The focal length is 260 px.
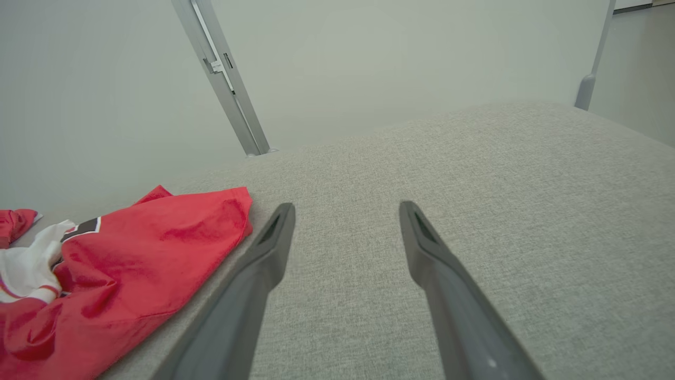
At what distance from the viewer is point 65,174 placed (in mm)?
744

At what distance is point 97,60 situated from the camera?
0.59 m

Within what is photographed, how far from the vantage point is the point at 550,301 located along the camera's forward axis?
0.503ft

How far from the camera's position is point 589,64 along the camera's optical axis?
690mm

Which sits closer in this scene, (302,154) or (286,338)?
(286,338)

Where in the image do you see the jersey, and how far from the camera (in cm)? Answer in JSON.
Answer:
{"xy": [158, 238], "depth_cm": 23.5}

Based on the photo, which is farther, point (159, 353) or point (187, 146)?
point (187, 146)

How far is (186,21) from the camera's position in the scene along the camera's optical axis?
570 millimetres

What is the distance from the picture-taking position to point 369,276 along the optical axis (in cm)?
19.2

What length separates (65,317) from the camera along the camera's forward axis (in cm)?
16.9

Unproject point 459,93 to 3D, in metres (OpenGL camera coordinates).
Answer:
(0.336, 0.262, -0.707)

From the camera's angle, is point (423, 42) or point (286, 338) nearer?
point (286, 338)

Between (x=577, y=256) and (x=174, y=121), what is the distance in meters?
0.83

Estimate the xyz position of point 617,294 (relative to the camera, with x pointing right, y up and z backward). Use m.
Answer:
(0.169, -0.063, -0.147)

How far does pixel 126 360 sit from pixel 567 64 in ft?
3.42

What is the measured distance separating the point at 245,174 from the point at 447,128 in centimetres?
29.1

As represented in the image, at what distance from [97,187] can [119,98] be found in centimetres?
31.9

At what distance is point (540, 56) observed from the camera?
667 mm
